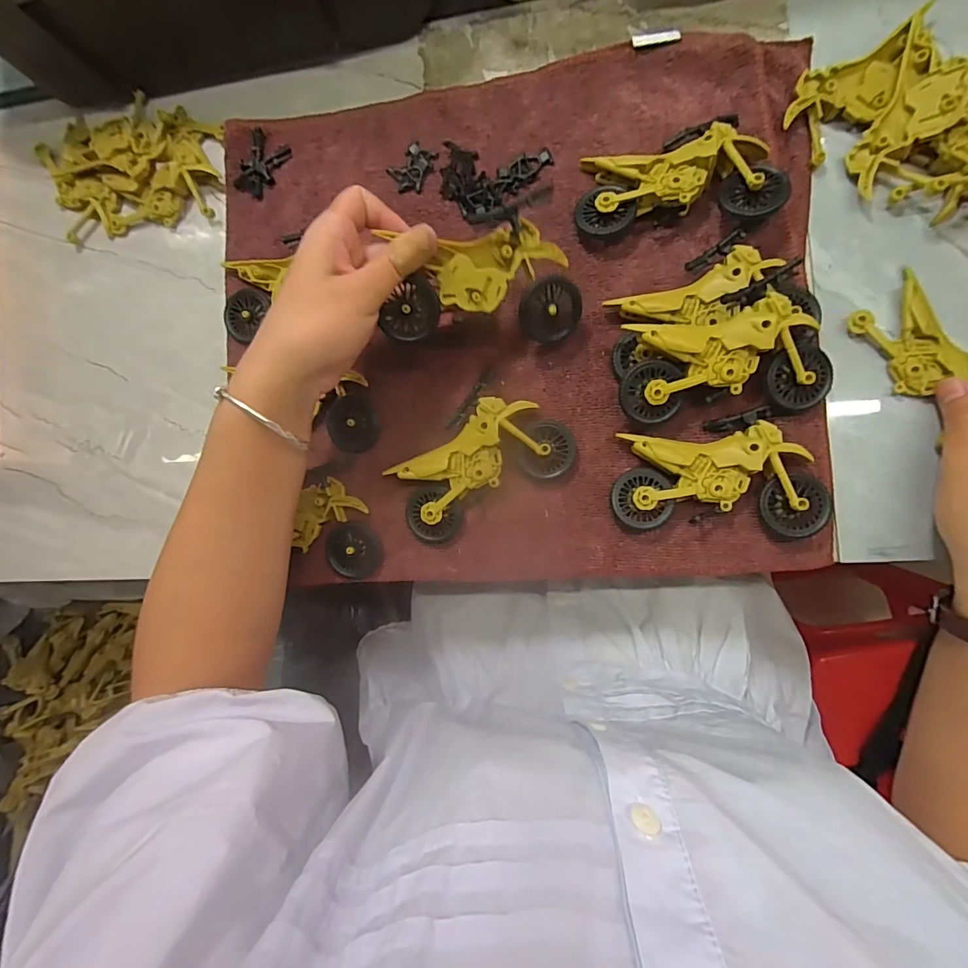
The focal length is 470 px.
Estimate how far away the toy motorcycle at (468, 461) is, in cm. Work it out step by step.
Opposite edges: (409, 528), (572, 433)
True span ≈ 12.2 cm
Span in the image = √((572 - 409)² + (528 - 433)²) = 189 px
Distance = focal length · true span / span in the image = 470 · 12.2 / 189 = 30.3 cm
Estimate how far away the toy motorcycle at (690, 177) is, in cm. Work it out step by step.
Opposite edges: (573, 212), (789, 178)
True span ≈ 13.3 cm
Span in the image = √((789 - 573)² + (212 - 178)²) = 219 px
Distance = focal length · true span / span in the image = 470 · 13.3 / 219 = 28.5 cm
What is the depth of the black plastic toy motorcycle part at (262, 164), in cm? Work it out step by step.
Opposite edges: (266, 134), (235, 187)
True span ≈ 4.6 cm
Span in the image = √((266 - 235)² + (187 - 134)²) = 61 px
Distance = focal length · true span / span in the image = 470 · 4.6 / 61 = 35.4 cm
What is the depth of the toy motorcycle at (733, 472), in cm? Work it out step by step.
Opposite edges: (611, 489), (831, 501)
True span ≈ 13.2 cm
Span in the image = √((831 - 611)² + (501 - 489)²) = 220 px
Distance = focal length · true span / span in the image = 470 · 13.2 / 220 = 28.2 cm
